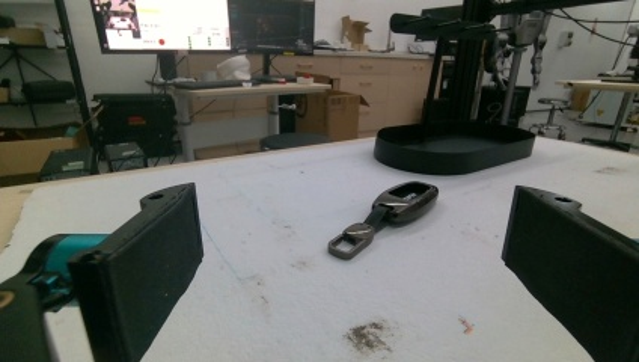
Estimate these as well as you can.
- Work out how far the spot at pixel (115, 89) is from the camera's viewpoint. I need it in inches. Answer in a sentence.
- Looking through the camera, the spot at pixel (115, 89) is about 102.2 in away.
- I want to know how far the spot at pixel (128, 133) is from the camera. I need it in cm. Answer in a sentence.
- In this image, the depth of the spot at pixel (128, 133) is roughly 239.7 cm.
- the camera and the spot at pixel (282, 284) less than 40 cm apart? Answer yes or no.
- Yes.
